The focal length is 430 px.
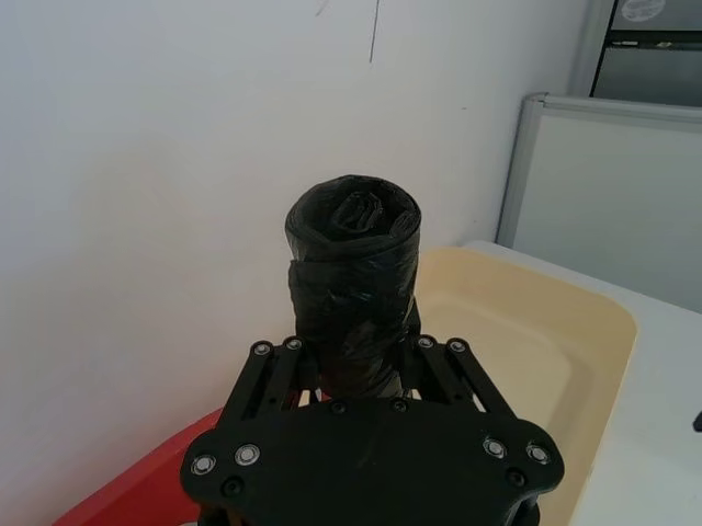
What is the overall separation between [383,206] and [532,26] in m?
0.745

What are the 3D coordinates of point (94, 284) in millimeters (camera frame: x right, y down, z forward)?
(-170, 13, 286)

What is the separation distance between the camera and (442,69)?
0.534 metres

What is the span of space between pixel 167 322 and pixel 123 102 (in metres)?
0.165

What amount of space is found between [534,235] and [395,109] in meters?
0.516

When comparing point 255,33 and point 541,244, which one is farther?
point 541,244

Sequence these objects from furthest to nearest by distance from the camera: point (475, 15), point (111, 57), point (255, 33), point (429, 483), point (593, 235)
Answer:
point (593, 235)
point (475, 15)
point (255, 33)
point (111, 57)
point (429, 483)

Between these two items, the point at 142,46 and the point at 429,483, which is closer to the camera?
the point at 429,483

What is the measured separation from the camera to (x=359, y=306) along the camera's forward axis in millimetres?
145

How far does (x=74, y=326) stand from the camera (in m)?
0.283

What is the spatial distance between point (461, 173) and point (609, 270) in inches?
14.91

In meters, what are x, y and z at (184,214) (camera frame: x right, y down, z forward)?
(-0.123, -0.038, 0.321)

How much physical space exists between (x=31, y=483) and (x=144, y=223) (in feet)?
0.634

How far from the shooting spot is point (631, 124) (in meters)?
0.711

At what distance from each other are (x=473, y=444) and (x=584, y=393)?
42.7cm

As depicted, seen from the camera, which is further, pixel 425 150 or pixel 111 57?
pixel 425 150

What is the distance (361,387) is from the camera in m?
0.159

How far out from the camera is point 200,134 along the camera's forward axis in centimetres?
31.1

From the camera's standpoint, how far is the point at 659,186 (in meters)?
0.718

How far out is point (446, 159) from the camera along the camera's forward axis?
62.4 cm

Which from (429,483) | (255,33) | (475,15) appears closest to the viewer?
(429,483)

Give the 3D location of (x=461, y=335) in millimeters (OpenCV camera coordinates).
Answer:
(140, 89, 542)

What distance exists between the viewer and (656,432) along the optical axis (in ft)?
1.393
